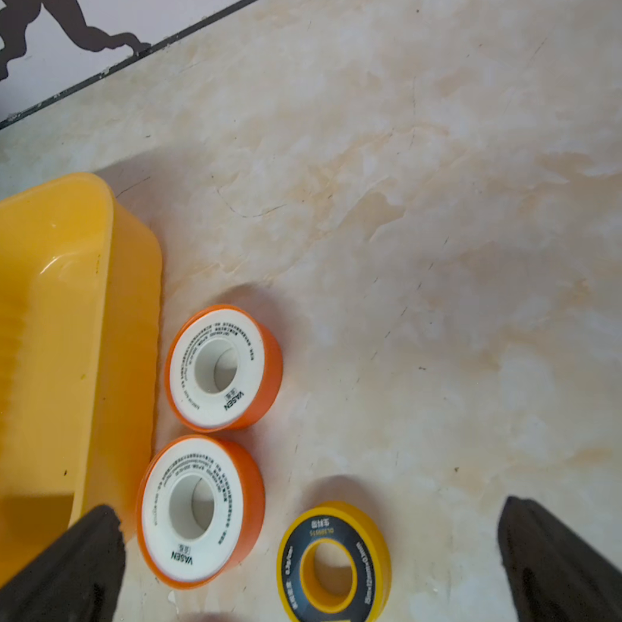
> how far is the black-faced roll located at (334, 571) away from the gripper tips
That's about 14.3cm.
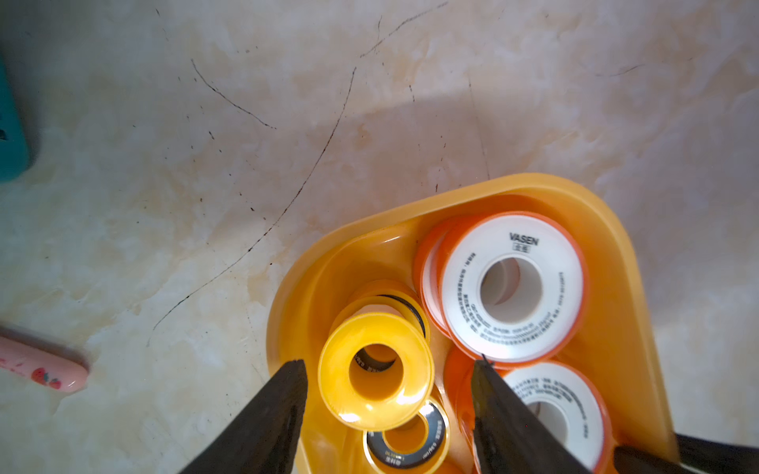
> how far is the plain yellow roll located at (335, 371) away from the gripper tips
That's about 4.0cm.
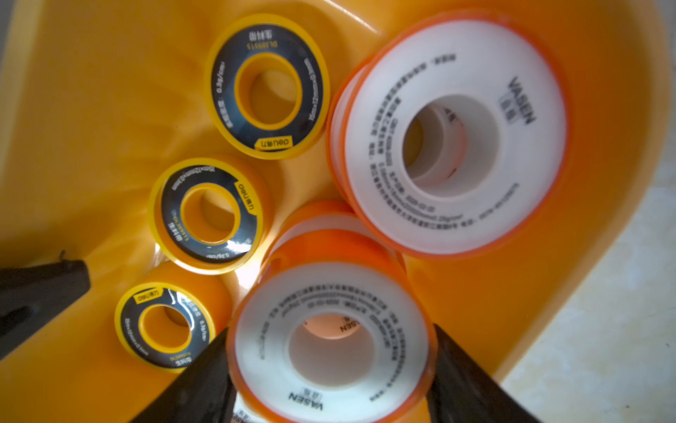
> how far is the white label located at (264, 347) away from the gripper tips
That's about 2.7cm.
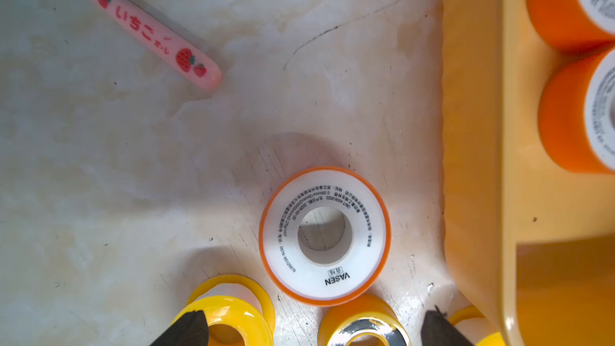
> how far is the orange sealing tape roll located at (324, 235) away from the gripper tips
That's about 7.1cm.
